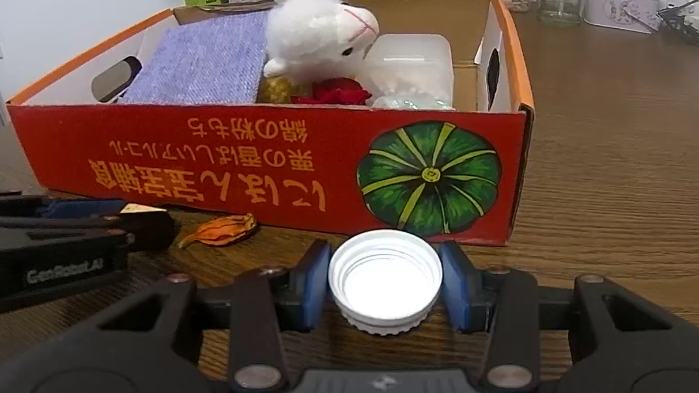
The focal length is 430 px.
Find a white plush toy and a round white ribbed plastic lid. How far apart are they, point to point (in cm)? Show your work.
White plush toy: at (319, 38), depth ≈ 22.0 cm
Round white ribbed plastic lid: at (383, 275), depth ≈ 13.8 cm
Offset across the image ≈ 10.6 cm
Depth offset = 22.0 - 13.8 = 8.2 cm
Total distance = √(offset across the image² + depth offset²) = √(10.6² + 8.2²) = 13.4 cm
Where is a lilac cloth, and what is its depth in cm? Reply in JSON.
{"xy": [210, 62], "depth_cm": 27.6}
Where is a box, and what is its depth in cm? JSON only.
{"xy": [325, 169], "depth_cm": 18.3}
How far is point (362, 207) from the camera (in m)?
0.192
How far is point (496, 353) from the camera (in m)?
0.063
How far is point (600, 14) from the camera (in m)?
0.510
